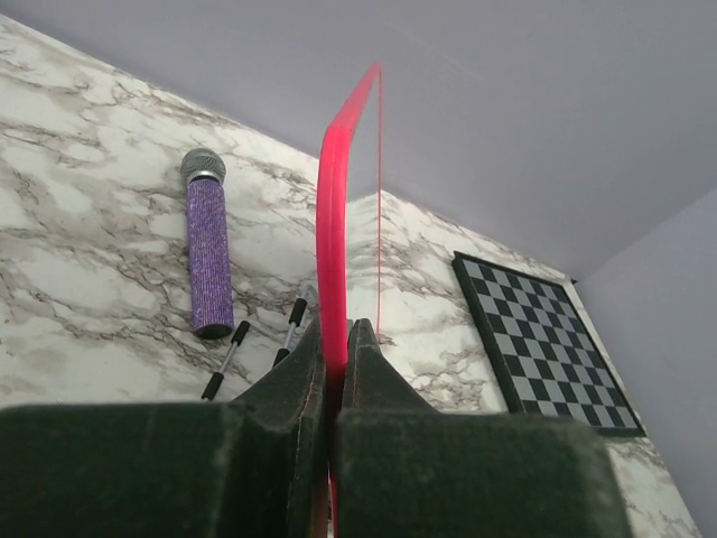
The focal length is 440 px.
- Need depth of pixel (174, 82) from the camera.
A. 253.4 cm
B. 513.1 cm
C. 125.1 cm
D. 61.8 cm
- D
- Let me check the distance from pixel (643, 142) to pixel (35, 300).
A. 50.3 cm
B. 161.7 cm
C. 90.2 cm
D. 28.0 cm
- C
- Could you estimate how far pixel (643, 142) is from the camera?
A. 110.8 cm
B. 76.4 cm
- B
